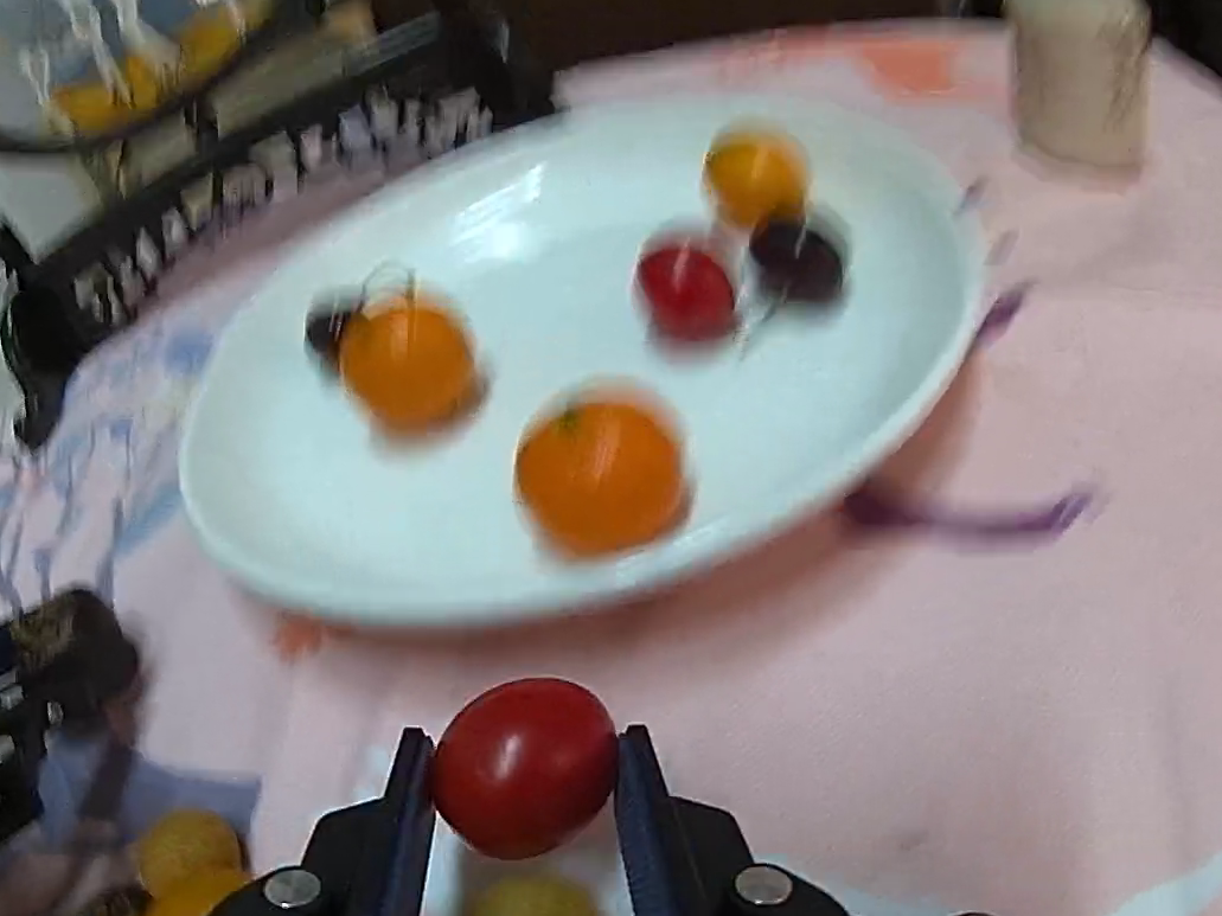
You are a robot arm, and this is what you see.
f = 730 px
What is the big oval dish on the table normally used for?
It is normally used for holding or serving food.
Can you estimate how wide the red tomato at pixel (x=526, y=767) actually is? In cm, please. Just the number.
3.2
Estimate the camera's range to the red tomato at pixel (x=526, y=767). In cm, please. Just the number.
11.2
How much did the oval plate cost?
The photo can't show what the plate cost, so I can't tell.
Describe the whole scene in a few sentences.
A gripper holds a shiny red, rounded item above a table with a pale pink patterned cloth. Beyond it is a large whitish oval plate with several round orange, yellow, red and dark items on it. The background is blurry, with dark shapes on the left and a beige cylinder-like object at the upper right.
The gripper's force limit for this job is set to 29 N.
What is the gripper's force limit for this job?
The gripper's force limit is 29 N.
